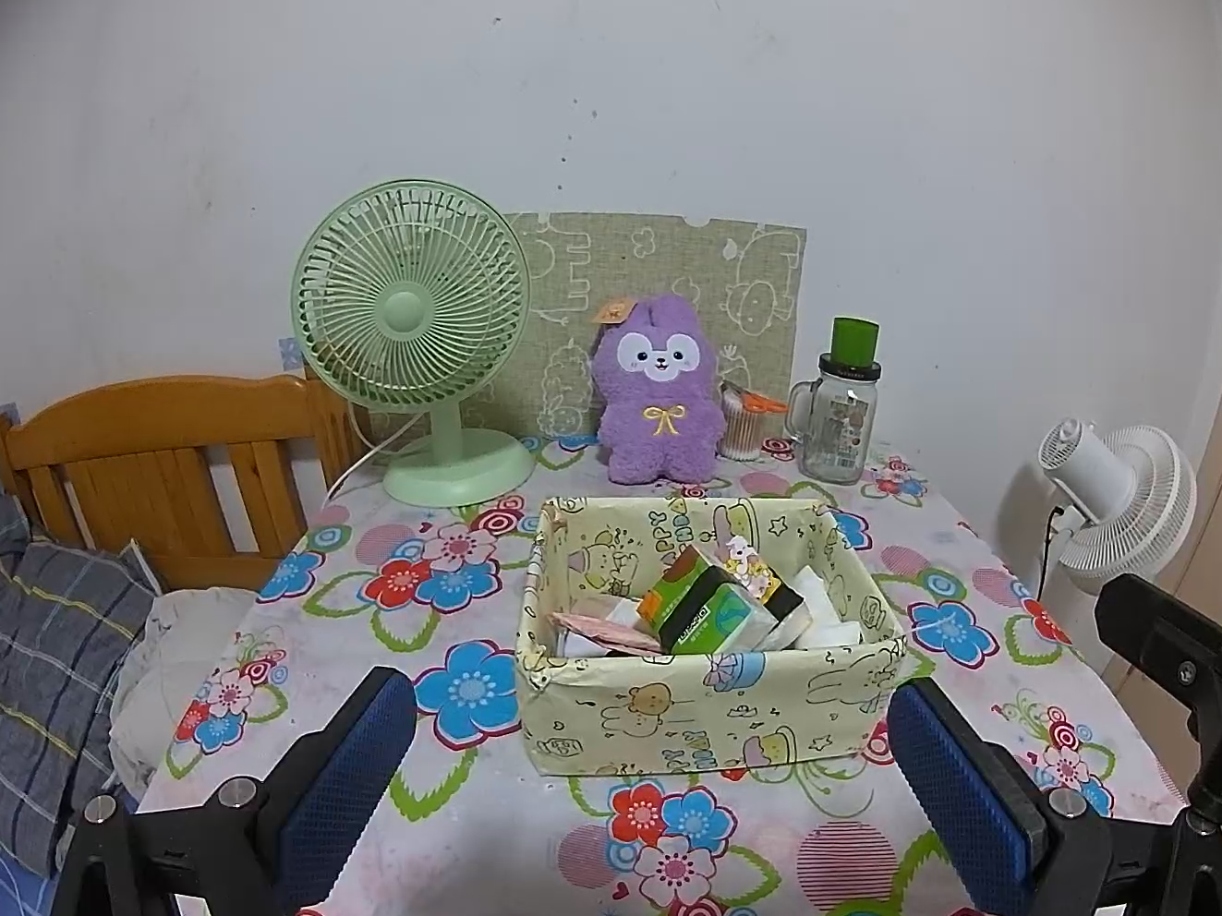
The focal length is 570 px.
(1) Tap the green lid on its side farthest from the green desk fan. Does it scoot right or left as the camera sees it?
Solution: Left
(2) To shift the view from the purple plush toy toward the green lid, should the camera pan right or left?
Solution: Right
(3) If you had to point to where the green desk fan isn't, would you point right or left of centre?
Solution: Right
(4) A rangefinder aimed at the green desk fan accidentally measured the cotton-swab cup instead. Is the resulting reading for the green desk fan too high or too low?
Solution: Too high
